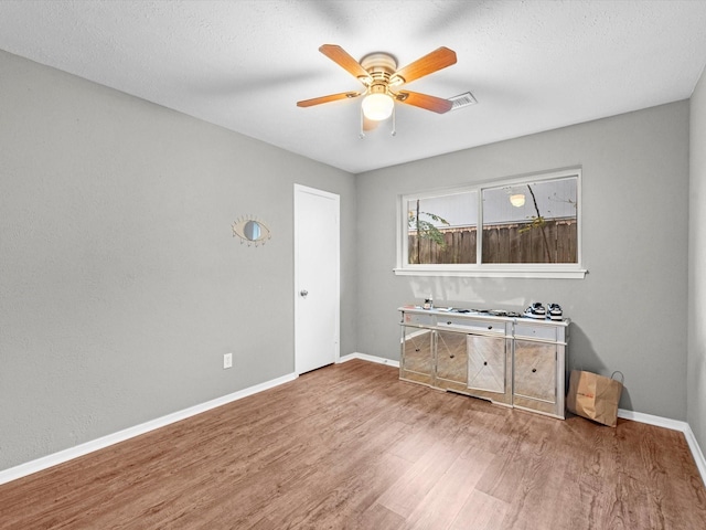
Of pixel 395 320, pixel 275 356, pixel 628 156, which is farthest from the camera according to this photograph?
pixel 395 320

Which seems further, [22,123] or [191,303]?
[191,303]

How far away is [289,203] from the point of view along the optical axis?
3709 mm

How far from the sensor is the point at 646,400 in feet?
8.86

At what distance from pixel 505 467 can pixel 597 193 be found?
2.40m

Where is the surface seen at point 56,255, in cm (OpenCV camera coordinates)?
(-195, -6, 219)

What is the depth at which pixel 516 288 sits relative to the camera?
3.37m

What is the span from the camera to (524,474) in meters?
2.05

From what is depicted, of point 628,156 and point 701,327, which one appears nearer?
point 701,327

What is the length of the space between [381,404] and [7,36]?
3.61m

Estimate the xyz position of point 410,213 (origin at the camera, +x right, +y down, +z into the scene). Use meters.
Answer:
(0.76, -0.67, 4.32)

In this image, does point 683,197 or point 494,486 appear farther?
point 683,197

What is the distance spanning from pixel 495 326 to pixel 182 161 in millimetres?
3176

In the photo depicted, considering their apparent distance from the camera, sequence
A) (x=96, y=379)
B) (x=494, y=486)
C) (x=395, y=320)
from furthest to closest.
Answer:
(x=395, y=320) > (x=96, y=379) > (x=494, y=486)

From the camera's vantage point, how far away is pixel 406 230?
14.2 feet

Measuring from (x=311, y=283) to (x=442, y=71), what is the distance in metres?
2.60

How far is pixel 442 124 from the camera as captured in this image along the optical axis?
3.00 m

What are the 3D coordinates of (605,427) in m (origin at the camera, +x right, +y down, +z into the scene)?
(1.99, 1.28, 2.62)

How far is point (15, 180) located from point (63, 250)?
48 centimetres

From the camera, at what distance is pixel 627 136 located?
9.12 ft

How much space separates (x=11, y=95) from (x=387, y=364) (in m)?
4.12

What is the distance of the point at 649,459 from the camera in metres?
2.19

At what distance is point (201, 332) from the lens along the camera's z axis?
116 inches
